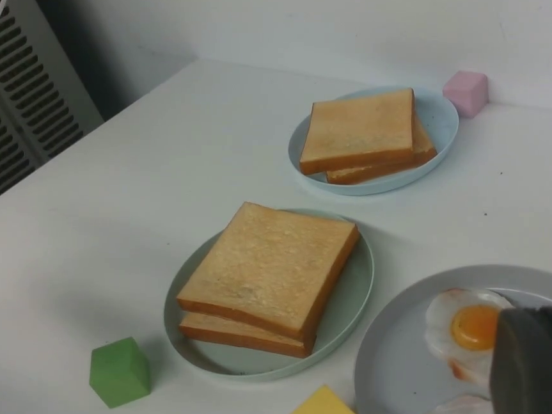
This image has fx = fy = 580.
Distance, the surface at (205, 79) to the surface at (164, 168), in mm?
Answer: about 221 mm
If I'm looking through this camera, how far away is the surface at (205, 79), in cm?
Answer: about 89.2 cm
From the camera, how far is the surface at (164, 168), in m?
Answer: about 0.730 m
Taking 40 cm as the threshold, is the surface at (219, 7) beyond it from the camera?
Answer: yep
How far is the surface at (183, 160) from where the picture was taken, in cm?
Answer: about 73.0 cm
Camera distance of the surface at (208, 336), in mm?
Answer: about 481 mm
